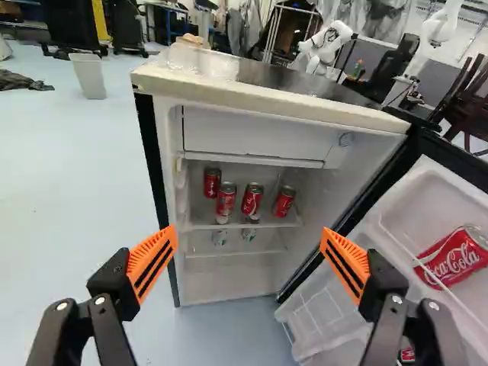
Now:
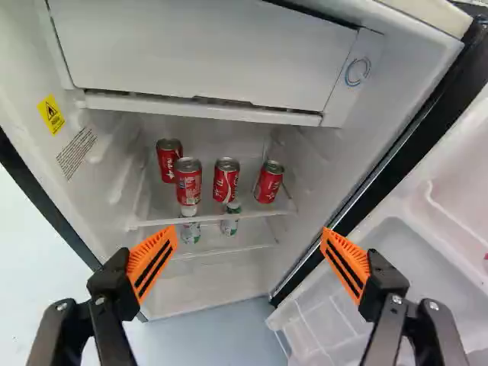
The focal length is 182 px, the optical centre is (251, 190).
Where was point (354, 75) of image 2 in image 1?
[344, 140]
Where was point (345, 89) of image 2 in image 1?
[338, 148]
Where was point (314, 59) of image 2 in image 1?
[319, 133]
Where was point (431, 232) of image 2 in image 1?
[382, 243]
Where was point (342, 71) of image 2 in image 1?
[337, 139]
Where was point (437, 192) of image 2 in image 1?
[388, 220]
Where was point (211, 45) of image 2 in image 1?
[261, 130]
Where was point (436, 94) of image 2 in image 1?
[391, 161]
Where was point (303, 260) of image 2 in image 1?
[307, 263]
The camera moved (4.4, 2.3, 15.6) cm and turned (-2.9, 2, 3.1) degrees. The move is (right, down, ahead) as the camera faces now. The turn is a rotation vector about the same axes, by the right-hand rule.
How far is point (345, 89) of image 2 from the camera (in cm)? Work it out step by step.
In image 1: (338, 148)
Lens distortion: small
With the camera's turn undone = (338, 148) rotated by (2.9, -2, -3.1) degrees = (329, 134)
Disparity in y = 134 − 89 = 45 px
Pixels from centre = 134 − 190 = -56 px
Depth = (focal length × move down − pixels from centre × move ahead) / disparity = (182 × 2.3 − (-56) × 15.6) / 45 = (418.6 − (-873.6)) / 45 = 1292.2 / 45 = 28.7 cm
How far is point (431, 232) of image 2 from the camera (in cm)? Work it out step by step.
In image 1: (382, 243)
Lens distortion: small
With the camera's turn undone = (382, 243) rotated by (2.9, -2, -3.1) degrees = (373, 225)
Disparity in x = 373 − 431 = -58 px
Pixels from centre = 373 − 251 = 122 px
Depth = (focal length × move right − pixels from centre × move ahead) / disparity = (182 × 4.4 − 122 × 15.6) / (-58) = (800.8 − 1903.2) / (-58) = -1102.4 / (-58) = 19.0 cm
